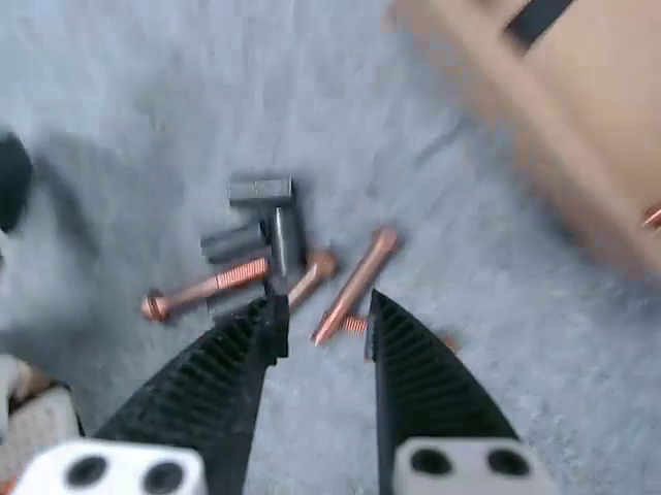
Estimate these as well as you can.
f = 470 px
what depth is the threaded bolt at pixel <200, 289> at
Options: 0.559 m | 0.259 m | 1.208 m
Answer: 0.259 m
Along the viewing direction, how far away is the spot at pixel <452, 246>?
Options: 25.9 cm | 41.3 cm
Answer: 25.9 cm
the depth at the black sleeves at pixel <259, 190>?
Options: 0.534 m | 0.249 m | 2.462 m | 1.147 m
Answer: 0.249 m
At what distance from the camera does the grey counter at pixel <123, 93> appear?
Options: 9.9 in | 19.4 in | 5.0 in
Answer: 9.9 in
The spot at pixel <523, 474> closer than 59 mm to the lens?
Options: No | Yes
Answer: No
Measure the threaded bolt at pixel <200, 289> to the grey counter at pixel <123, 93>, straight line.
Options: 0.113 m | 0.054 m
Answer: 0.113 m
